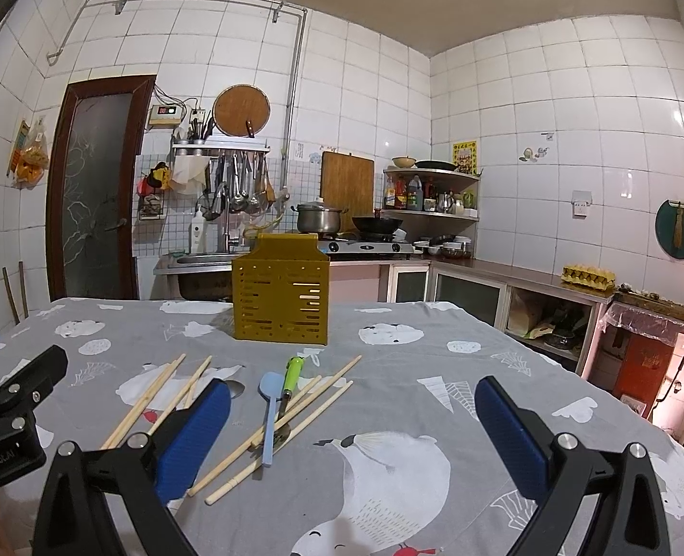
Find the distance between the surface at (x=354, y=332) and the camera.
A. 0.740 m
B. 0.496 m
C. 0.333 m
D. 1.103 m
B.
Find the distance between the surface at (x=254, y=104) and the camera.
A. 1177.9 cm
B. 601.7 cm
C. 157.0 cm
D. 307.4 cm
C.
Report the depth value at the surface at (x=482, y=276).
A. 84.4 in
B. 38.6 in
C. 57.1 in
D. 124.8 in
C.
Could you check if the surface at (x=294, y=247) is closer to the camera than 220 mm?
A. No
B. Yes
A.
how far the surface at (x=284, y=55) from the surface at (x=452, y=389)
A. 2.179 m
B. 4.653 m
A.
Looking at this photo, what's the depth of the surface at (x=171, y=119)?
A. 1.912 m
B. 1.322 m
B.
